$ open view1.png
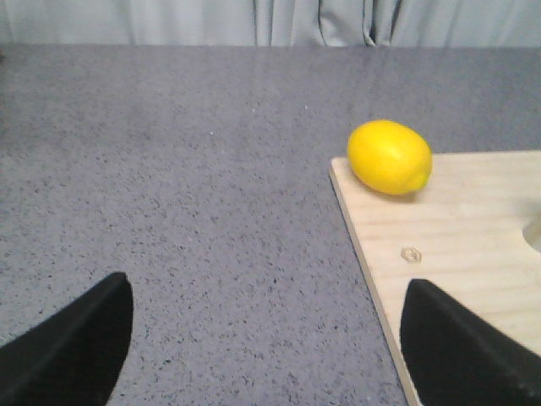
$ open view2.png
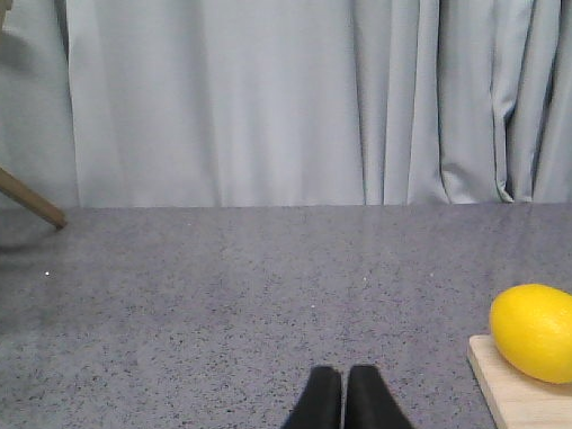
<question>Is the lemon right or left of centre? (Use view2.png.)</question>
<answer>Right.</answer>
